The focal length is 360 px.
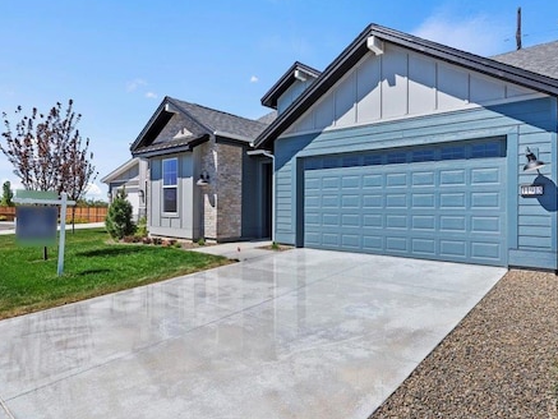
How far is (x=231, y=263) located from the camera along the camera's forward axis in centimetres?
843

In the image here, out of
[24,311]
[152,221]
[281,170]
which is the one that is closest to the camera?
[24,311]

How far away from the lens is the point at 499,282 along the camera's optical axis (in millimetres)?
6036

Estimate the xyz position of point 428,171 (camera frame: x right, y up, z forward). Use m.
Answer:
(3.45, 0.87, 8.07)

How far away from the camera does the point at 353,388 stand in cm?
289

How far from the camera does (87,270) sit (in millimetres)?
7707

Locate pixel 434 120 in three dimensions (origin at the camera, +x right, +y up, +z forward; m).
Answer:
(3.55, 2.02, 7.93)

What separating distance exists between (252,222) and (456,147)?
7.66 meters

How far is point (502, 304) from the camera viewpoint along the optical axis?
4904 millimetres

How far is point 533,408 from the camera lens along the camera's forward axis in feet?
8.17

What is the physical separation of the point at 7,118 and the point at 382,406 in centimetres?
1662

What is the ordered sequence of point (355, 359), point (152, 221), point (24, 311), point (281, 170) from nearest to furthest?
1. point (355, 359)
2. point (24, 311)
3. point (281, 170)
4. point (152, 221)

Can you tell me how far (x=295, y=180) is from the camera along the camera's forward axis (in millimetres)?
10559

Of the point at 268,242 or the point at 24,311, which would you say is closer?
the point at 24,311

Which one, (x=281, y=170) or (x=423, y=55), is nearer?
(x=423, y=55)

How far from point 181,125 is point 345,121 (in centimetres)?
663

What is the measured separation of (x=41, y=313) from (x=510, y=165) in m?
8.41

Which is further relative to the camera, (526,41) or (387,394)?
(526,41)

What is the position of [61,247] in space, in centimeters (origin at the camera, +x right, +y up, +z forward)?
(-401, -69, 701)

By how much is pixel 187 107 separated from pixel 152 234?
16.2 ft

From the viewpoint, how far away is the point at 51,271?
7.68 metres

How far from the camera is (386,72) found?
28.5 ft

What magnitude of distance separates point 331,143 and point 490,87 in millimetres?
3986
